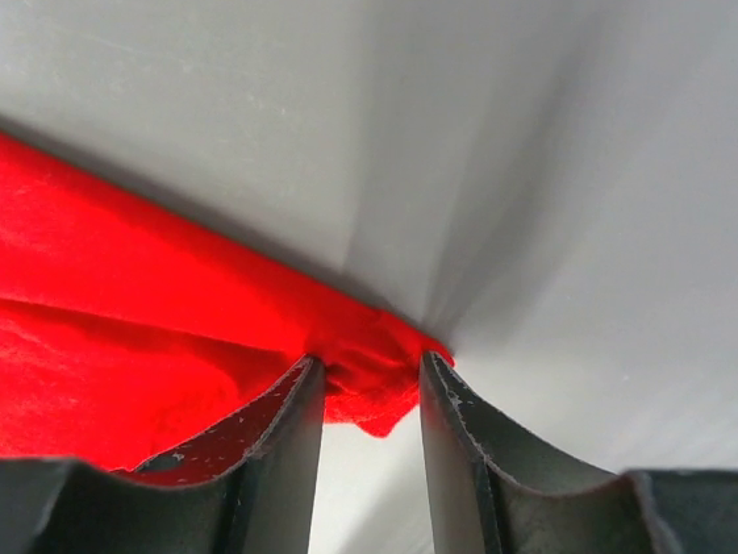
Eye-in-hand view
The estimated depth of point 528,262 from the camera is 13 cm.
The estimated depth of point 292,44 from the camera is 10 cm.
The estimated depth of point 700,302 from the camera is 13 cm.
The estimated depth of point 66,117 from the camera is 12 cm.
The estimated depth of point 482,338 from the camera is 15 cm.
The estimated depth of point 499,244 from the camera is 13 cm.
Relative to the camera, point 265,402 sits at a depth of 10 cm.
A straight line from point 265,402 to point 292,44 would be 7 cm long.
